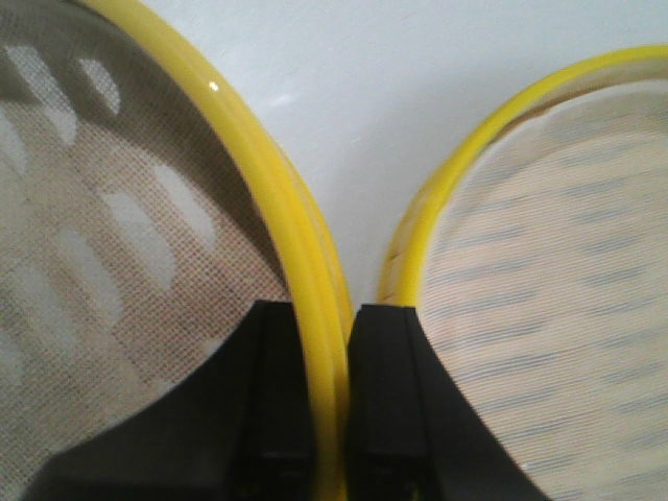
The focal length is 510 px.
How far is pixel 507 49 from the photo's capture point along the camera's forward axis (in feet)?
0.894

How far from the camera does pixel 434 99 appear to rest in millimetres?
268

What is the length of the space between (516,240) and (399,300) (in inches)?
2.78

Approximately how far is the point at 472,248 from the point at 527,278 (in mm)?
27

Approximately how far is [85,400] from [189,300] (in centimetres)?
4.1

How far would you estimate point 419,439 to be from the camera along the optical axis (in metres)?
0.075

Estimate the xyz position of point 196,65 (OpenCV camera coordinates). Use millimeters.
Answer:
(-28, -33, 103)

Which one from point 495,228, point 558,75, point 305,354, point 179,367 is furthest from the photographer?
point 495,228

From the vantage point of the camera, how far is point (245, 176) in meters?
0.099

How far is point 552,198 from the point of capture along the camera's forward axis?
232 millimetres

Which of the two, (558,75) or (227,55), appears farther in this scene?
(227,55)

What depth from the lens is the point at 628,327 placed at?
223 mm

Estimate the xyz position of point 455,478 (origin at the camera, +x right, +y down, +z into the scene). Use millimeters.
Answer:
(16, 33, 68)

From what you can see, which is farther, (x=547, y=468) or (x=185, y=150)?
(x=547, y=468)

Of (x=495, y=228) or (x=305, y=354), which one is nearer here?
(x=305, y=354)

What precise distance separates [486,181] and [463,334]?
0.067 meters

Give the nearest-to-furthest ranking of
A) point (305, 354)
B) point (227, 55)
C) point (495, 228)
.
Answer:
1. point (305, 354)
2. point (495, 228)
3. point (227, 55)

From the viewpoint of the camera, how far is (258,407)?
0.081 m

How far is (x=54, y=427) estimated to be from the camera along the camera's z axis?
149mm

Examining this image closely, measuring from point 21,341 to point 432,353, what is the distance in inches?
4.95

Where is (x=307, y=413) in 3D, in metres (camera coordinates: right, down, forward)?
(-0.004, 0.029, 0.081)

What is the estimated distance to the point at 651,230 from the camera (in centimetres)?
23.3

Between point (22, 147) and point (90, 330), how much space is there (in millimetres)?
60
